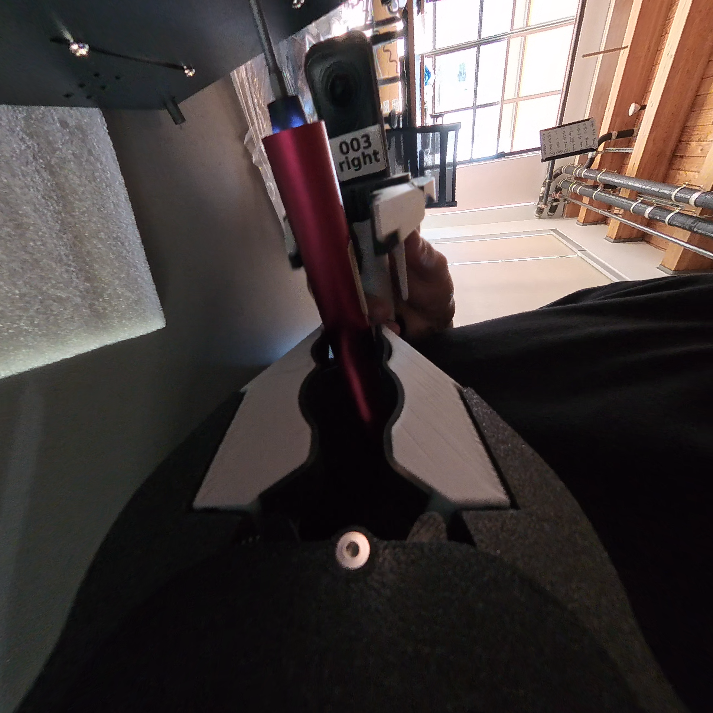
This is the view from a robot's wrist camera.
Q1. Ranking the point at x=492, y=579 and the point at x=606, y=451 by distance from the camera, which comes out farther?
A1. The point at x=606, y=451.

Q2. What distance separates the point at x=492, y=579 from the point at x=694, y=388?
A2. 230 millimetres.

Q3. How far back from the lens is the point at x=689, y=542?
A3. 142 millimetres.

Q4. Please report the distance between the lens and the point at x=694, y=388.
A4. 183 millimetres.

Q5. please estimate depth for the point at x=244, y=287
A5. 248 millimetres.

